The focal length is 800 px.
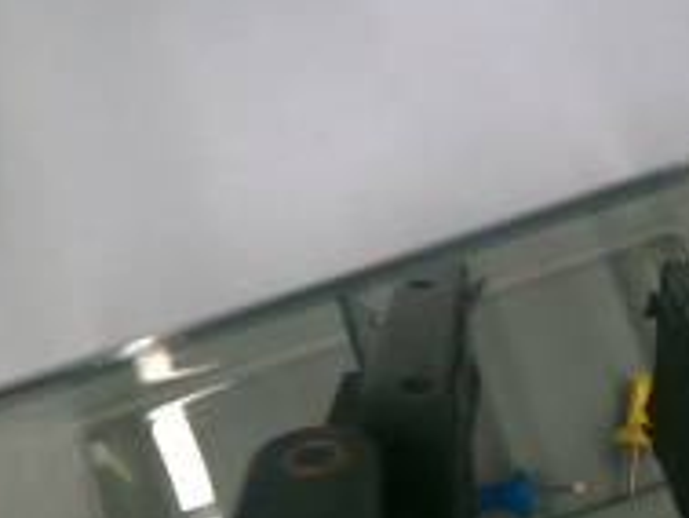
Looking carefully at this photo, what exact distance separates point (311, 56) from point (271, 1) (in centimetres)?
1.5

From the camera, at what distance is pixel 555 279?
152mm

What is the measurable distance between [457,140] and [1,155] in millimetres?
93

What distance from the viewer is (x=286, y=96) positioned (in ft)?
0.557

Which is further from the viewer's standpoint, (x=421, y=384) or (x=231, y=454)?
(x=231, y=454)

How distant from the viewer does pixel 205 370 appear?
0.162 m

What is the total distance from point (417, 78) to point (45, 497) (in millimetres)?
110

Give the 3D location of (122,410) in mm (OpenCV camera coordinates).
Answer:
(-42, 29, 163)

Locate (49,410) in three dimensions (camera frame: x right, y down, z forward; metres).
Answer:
(-0.056, 0.030, 0.166)

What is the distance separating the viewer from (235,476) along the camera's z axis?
0.516 feet

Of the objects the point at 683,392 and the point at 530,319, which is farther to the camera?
the point at 530,319

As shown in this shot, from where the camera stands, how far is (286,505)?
0.063 m

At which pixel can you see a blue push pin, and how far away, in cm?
(508,490), 14.4 cm

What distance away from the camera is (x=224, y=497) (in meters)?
0.157

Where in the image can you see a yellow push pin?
(632, 421)

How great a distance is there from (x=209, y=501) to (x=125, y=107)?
0.268ft

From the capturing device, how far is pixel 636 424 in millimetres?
141

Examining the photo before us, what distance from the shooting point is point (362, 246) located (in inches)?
6.35

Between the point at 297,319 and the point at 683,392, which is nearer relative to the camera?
the point at 683,392
